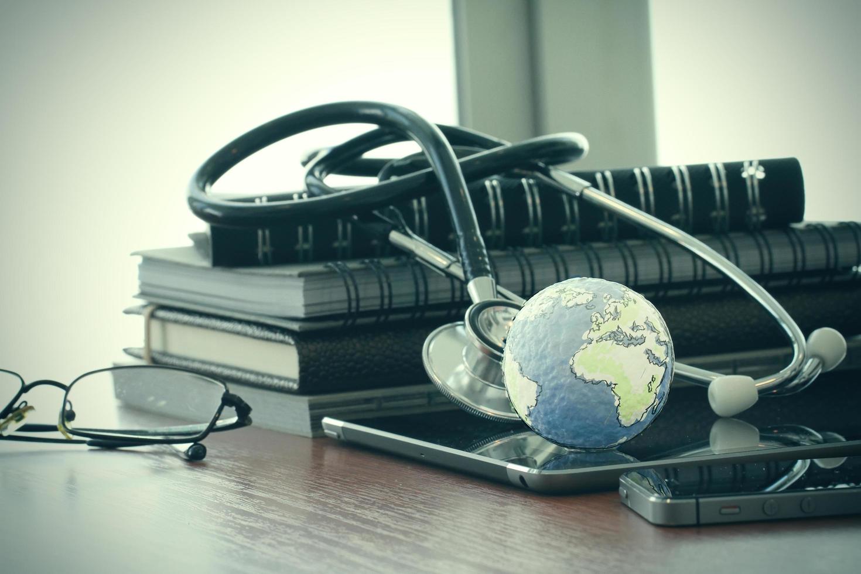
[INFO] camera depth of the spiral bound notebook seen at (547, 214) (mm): 571
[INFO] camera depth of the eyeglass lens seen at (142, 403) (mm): 575
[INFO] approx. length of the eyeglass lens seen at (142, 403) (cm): 5.7
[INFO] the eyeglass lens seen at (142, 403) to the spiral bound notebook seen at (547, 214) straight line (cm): 17.4
